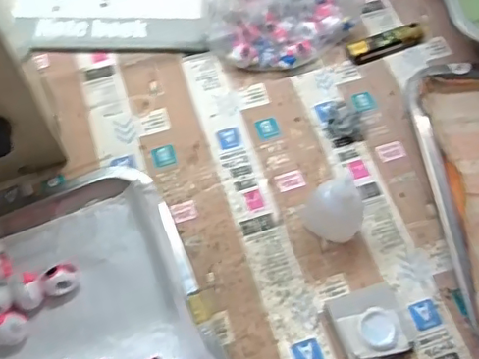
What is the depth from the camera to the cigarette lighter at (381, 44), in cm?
54.4
